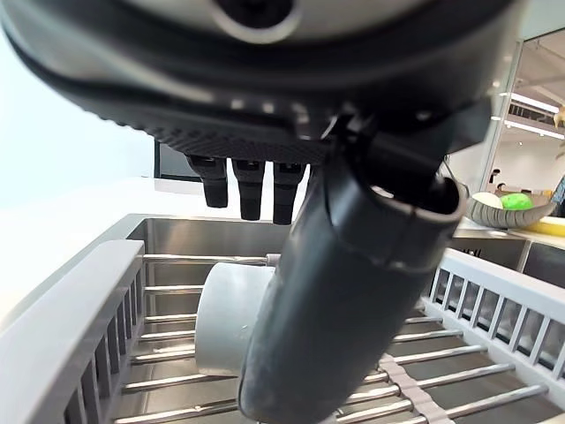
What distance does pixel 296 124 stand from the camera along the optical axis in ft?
0.190

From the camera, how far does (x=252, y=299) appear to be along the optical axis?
0.522 ft

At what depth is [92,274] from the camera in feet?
0.484

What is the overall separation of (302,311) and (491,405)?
7.89 inches

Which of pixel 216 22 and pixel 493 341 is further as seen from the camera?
pixel 493 341

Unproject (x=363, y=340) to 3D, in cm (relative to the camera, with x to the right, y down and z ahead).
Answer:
(1.7, 2.9, 6.7)

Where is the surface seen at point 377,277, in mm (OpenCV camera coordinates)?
(18, 12, 58)

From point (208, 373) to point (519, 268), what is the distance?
664mm

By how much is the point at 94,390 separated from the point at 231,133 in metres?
0.125

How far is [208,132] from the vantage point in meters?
0.062

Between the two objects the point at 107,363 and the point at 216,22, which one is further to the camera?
the point at 107,363

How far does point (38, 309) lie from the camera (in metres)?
0.111

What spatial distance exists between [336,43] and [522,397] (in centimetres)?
26.0

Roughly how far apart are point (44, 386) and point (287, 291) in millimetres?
78

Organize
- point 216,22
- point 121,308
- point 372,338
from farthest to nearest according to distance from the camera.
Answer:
point 121,308, point 372,338, point 216,22

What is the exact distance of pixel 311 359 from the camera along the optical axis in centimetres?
7.1

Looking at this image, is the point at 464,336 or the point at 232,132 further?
the point at 464,336

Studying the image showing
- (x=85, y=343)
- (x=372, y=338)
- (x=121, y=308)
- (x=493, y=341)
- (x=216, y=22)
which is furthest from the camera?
(x=493, y=341)

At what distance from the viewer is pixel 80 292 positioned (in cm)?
12.8

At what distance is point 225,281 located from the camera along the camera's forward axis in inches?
6.40

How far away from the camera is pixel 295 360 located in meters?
0.073

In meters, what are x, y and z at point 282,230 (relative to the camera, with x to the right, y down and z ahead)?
(-0.019, 0.012, 0.384)

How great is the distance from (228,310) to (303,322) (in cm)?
10.0
